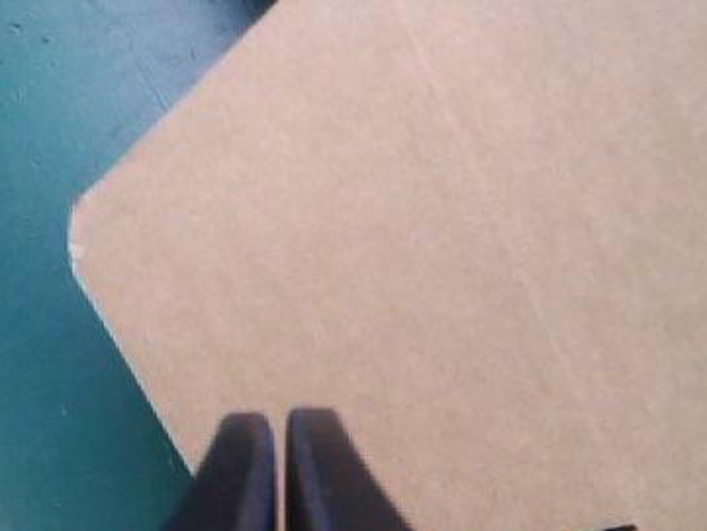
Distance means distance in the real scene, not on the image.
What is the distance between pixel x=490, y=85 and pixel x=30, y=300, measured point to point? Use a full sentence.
A string stretched from pixel x=490, y=85 to pixel x=30, y=300 would measure 0.195 m.
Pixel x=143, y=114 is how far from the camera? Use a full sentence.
Pixel x=143, y=114 appears at a camera distance of 0.313 m.
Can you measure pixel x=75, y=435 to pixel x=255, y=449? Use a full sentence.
As the crow flies, pixel x=75, y=435 to pixel x=255, y=449 is 0.220 m.
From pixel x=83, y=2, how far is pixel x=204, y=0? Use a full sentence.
The segment joining pixel x=83, y=2 and pixel x=204, y=0 has a length of 0.040 m.
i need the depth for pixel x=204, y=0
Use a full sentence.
The camera sees pixel x=204, y=0 at a depth of 0.317 m.
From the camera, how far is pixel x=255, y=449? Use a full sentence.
In this image, the depth of pixel x=255, y=449 is roughly 0.104 m.
